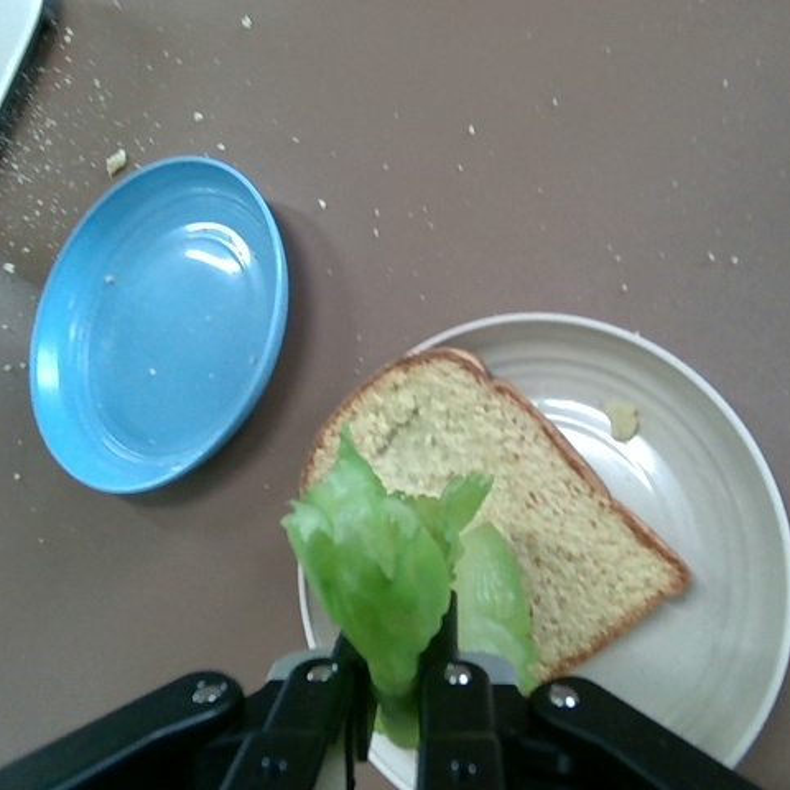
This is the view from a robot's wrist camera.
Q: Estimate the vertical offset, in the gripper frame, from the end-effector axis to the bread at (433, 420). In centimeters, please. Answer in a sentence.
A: The TCP, moving up or down in the gripper's own frame to center on the bread at (433, 420), needs to go 3.9 centimeters up.
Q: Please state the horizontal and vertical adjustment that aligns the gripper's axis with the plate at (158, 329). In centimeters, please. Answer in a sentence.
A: Aligning the claw with the plate at (158, 329) in the end effector's frame takes 16.7 centimeters left and 7.5 centimeters up.
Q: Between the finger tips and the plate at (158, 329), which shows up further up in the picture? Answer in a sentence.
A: In the picture, the plate at (158, 329) appears further up.
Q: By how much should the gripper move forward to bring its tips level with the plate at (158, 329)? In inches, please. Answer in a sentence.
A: The along-axis distance from the fingertips to the plate at (158, 329) works out to 9.4 inches.
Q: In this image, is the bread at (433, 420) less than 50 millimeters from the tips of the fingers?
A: Nope.
